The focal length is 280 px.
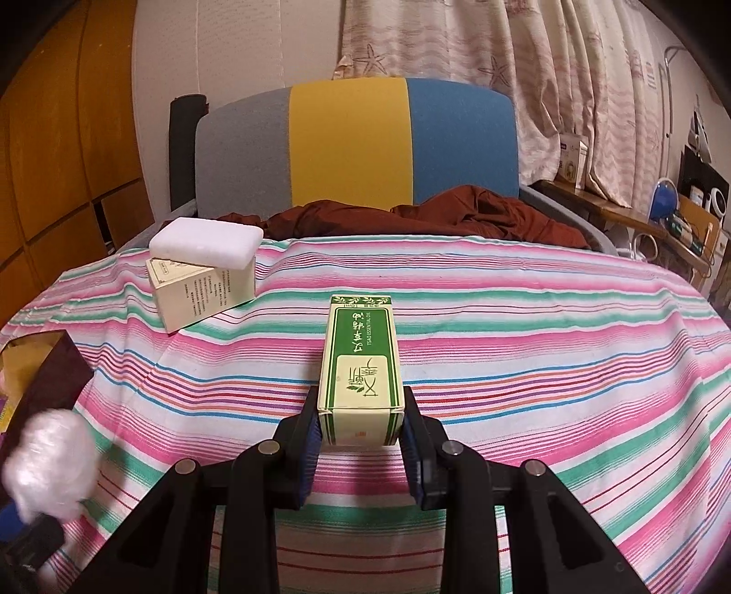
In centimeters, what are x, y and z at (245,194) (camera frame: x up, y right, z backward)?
(41.3, -37.7, -81.3)

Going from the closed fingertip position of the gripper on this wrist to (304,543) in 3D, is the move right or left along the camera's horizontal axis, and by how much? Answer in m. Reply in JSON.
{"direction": "left", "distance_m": 0.025}

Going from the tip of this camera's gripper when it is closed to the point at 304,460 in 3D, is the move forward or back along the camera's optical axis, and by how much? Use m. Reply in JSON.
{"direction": "back", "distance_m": 0.052}

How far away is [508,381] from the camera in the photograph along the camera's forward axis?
167mm

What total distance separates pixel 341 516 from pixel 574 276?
0.36 metres

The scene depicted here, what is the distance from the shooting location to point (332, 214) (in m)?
0.38

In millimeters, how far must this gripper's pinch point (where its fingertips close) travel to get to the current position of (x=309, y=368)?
64

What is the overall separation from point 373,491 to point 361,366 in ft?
0.21

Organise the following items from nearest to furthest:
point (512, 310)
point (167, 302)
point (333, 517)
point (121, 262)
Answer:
point (333, 517), point (167, 302), point (512, 310), point (121, 262)

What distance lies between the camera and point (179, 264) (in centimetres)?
19.7

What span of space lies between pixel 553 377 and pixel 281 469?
0.19m

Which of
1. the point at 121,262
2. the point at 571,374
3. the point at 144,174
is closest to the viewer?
the point at 571,374

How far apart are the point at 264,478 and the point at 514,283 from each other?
0.29 meters

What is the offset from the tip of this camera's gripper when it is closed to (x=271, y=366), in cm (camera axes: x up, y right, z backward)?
(0.4, -6.1, -5.6)

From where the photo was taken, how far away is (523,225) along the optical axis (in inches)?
20.37

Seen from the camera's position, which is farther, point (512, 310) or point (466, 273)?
point (466, 273)

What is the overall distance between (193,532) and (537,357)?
0.23 metres

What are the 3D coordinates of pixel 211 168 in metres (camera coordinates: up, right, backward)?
(0.524, -0.510, -0.776)

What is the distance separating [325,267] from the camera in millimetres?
291

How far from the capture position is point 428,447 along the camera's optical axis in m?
0.08

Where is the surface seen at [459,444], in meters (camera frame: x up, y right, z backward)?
(-0.041, 0.033, -0.081)

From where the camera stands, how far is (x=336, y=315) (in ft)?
0.44

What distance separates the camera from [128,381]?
0.539ft

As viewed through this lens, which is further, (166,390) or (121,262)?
(121,262)

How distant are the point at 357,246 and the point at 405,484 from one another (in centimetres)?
26.9

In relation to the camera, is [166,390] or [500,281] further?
[500,281]

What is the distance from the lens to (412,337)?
8.07 inches
